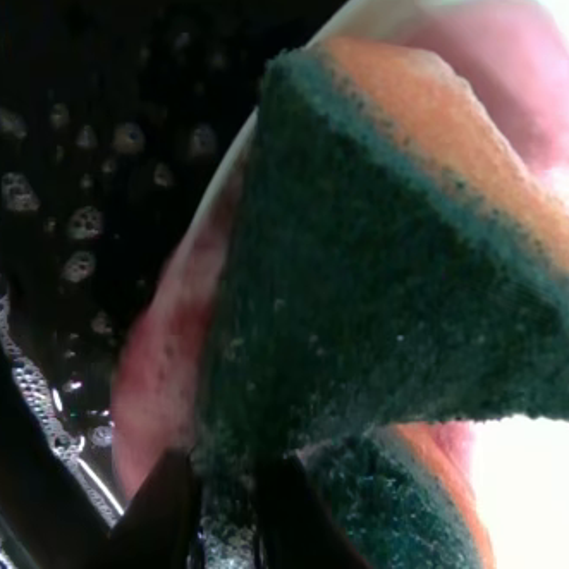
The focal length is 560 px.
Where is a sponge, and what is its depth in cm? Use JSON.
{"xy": [425, 301], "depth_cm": 7.5}
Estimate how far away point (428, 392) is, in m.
0.080
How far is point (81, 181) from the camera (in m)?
0.099
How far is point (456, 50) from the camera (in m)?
0.087
